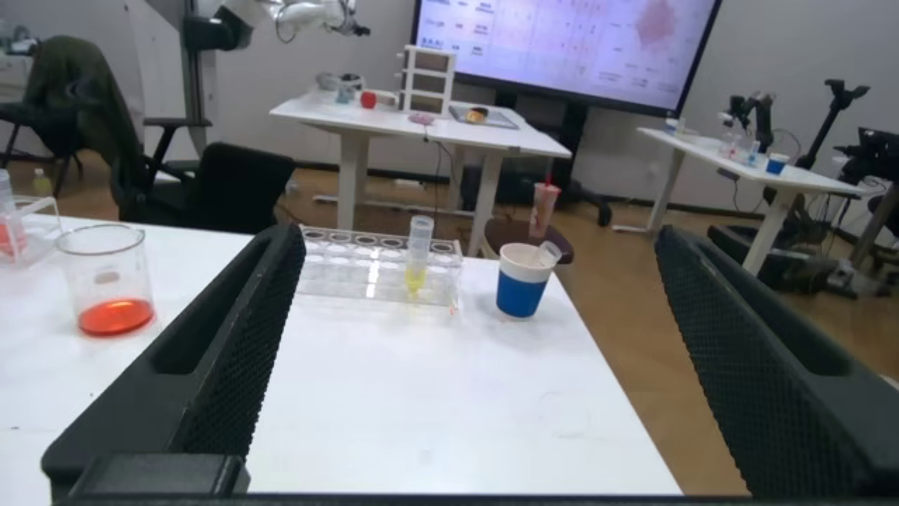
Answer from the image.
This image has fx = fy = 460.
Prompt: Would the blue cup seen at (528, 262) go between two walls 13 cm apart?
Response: yes

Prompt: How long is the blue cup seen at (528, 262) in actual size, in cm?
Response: 10.3

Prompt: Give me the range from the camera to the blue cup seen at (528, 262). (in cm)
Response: 66.2

